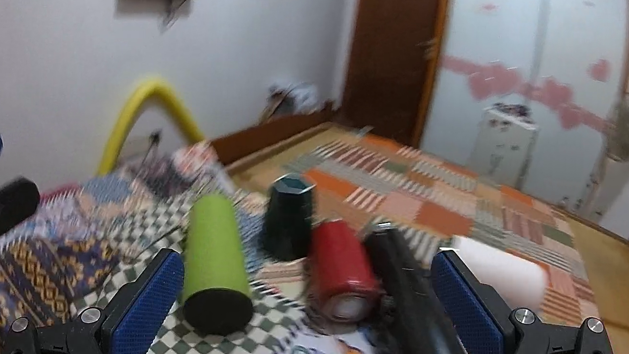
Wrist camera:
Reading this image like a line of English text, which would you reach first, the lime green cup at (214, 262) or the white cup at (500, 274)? the lime green cup
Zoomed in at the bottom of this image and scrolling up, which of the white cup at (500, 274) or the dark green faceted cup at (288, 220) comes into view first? the white cup
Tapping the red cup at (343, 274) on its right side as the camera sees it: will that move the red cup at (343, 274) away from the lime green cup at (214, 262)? no
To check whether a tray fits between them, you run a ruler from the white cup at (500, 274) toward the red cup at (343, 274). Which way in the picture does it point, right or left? left
